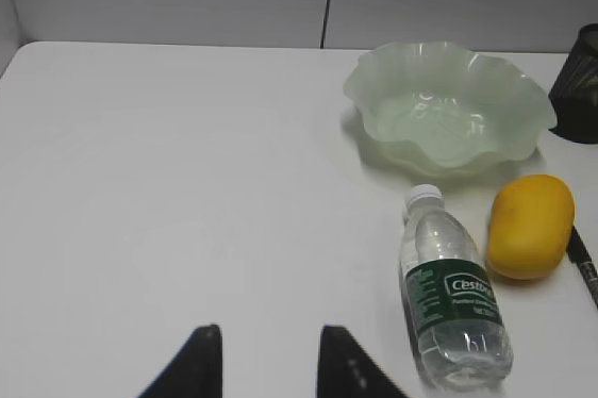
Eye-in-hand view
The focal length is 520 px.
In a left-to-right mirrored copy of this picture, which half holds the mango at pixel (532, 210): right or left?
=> left
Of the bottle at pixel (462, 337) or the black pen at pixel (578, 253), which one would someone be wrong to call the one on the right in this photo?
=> the bottle
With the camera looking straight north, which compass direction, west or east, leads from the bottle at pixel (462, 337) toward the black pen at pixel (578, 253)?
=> east
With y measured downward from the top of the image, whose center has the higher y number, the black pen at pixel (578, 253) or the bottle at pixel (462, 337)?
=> the bottle
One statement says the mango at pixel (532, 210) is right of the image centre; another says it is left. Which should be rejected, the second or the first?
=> the second
